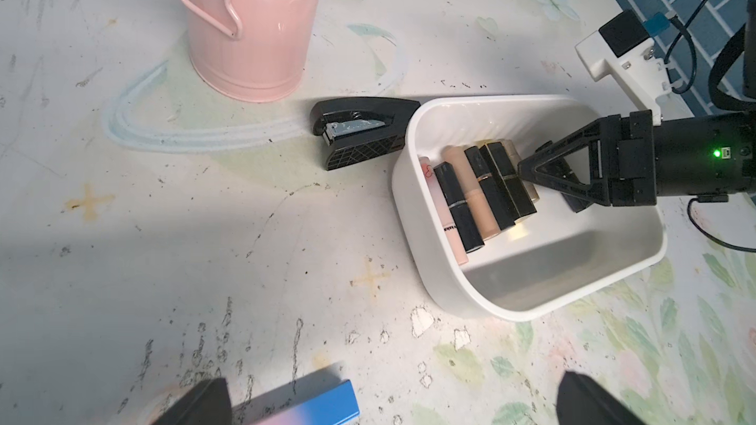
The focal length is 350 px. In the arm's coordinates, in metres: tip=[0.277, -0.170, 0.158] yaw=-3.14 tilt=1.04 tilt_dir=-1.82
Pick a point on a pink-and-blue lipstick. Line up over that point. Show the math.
Pink-and-blue lipstick: pixel (297, 417)
Spot straight below the gripper: (295, 391)
Gap right in the image ≈ 0.000 m
Gap up in the image ≈ -0.012 m
Image right, in the arm's axes = (cos(yaw), sin(yaw)) = (cos(-3.14), sin(-3.14)) = (-1.000, -0.002)
Image up, in the arm's axes = (-sin(yaw), cos(yaw)) = (0.002, -1.000)
Move = gap right × image right + gap up × image up = 0.000 × (-1.000, -0.002) + (-0.012) × (0.002, -1.000) = (0.000, 0.012) m
Goal = tip + move = (0.277, -0.170) + (0.000, 0.012) = (0.277, -0.158) m
Distance to move = √(0.000² + 0.012²) = 0.012 m
Lined up before the move (within 0.02 m)? 0.012 < 0.02, so yes
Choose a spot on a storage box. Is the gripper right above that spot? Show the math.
Storage box: pixel (526, 286)
Spot straight below the gripper: (295, 391)
Gap right in the image ≈ 0.190 m
Gap up in the image ≈ 0.077 m
Image right, in the arm's axes = (cos(yaw), sin(yaw)) = (cos(-3.14), sin(-3.14)) = (-1.000, -0.002)
Image up, in the arm's axes = (-sin(yaw), cos(yaw)) = (0.002, -1.000)
Move = gap right × image right + gap up × image up = 0.190 × (-1.000, -0.002) + 0.077 × (0.002, -1.000) = (-0.190, -0.077) m
Goal = tip + move = (0.277, -0.170) + (-0.190, -0.077) = (0.087, -0.247) m
Distance to move = √((-0.190)² + (-0.077)²) = 0.205 m
Lined up (within 0.02 m)? 0.205 ≥ 0.02, so no
